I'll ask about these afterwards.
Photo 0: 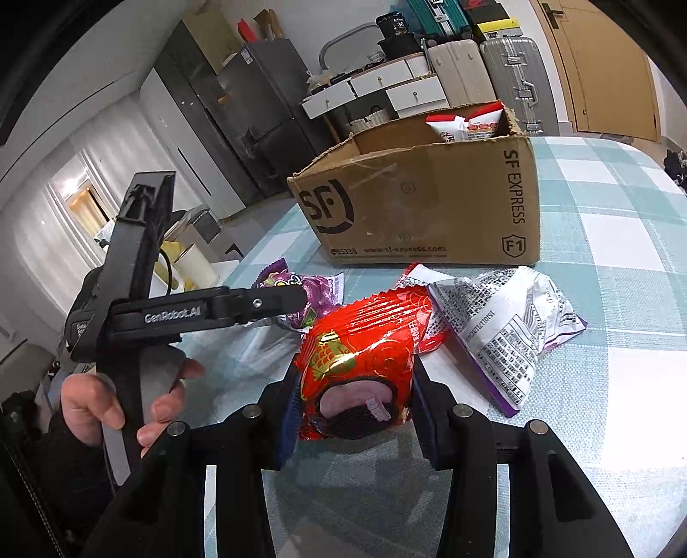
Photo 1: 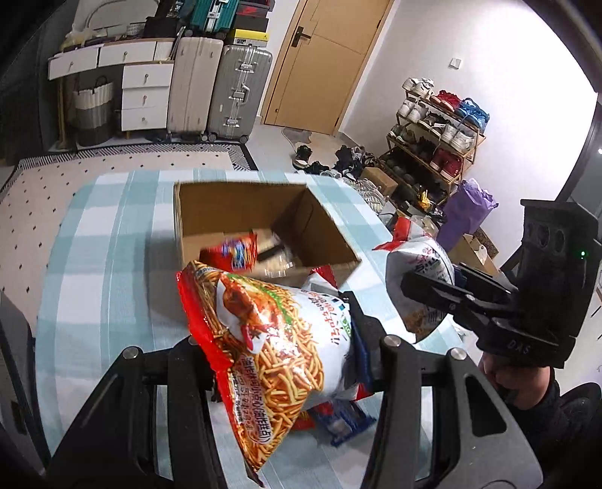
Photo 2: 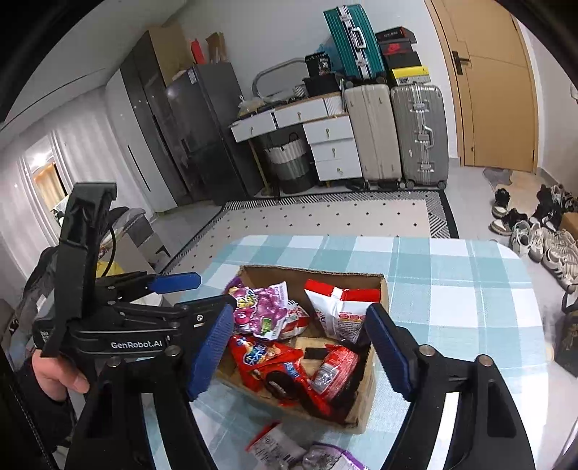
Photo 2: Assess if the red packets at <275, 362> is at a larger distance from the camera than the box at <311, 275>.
no

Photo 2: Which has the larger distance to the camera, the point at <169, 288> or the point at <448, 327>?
The point at <448, 327>, it's more distant.

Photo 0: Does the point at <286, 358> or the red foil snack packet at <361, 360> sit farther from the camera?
The point at <286, 358> lies farther out.

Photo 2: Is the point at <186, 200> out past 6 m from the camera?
no

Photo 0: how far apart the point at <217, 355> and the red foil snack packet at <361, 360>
The distance is about 0.239 m.

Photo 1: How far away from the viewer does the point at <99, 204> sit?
Looks like 0.326 m.

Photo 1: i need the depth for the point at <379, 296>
The camera is 0.399 m from the point at <379, 296>.

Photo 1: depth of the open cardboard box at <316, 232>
I'd say 0.352 m.

